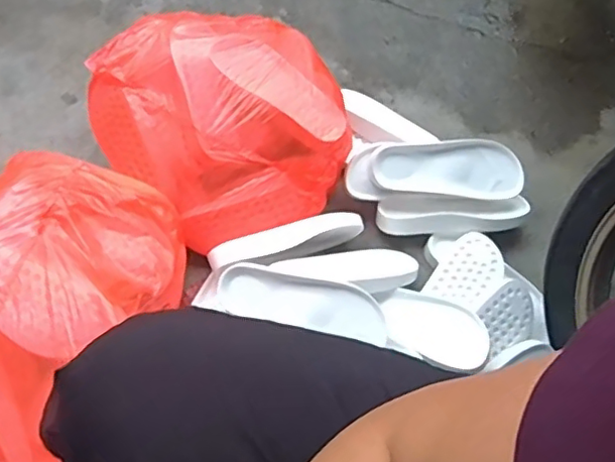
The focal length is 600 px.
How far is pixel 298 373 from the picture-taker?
0.44 m

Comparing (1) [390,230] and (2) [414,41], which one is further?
(2) [414,41]

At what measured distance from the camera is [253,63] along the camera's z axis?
926 mm

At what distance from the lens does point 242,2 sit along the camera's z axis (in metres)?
1.25

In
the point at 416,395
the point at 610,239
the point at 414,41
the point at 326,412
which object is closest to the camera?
the point at 416,395

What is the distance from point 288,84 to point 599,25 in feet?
2.36

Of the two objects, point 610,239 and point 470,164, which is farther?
point 470,164

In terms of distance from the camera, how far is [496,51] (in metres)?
1.21

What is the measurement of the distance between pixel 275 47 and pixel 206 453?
70.4 centimetres

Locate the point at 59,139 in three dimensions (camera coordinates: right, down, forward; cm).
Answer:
(-45.7, -16.9, 111.1)

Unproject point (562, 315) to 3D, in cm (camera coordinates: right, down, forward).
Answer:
(37.3, 12.3, 88.0)

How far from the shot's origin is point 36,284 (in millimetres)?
757

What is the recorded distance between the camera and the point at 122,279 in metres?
0.80

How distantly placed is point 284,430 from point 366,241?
0.64 meters

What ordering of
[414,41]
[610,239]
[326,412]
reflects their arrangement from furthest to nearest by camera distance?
[414,41] > [610,239] > [326,412]

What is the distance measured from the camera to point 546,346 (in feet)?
2.95

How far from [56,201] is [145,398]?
0.49 meters

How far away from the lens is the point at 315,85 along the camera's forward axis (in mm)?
936

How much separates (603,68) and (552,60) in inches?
3.86

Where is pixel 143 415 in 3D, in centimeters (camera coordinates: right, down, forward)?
(-11.0, 12.3, 40.2)

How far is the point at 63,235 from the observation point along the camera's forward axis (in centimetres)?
79.6

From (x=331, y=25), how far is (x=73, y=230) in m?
0.69

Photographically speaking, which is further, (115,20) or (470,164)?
(115,20)
